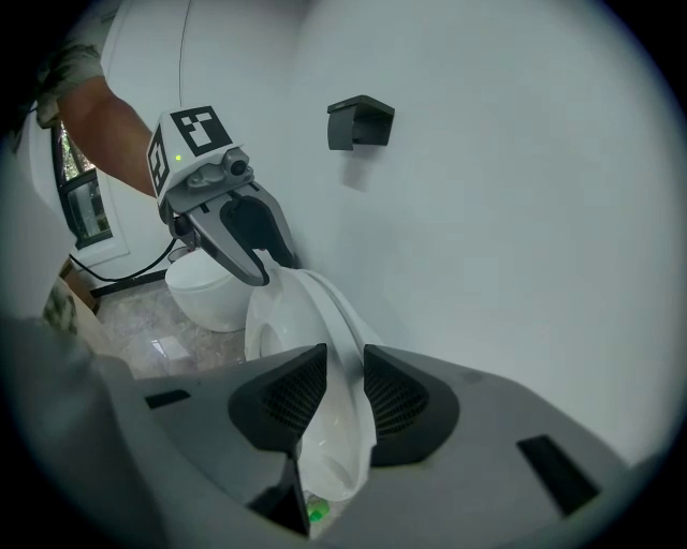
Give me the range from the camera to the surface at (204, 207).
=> 13.2 cm
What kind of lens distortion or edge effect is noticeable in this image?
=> Fisheye distortion with dark, rounded corners
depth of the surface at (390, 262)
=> 49.3 cm
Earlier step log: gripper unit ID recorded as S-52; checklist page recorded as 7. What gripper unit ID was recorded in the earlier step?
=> S-52
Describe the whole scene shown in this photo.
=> A wide-angle view shows a bathroom with pale walls, a white toilet bowl and a window on the left. A person's arm reaches in with a grey gripper carrying black-and-white square markers, near a white toilet seat and lid. The jaws of the camera's own grey gripper, with black textured pads, fill the bottom of the view, and a dark holder is fixed to the wall.
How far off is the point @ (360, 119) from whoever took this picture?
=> 34.4 cm
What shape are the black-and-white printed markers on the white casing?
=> Square
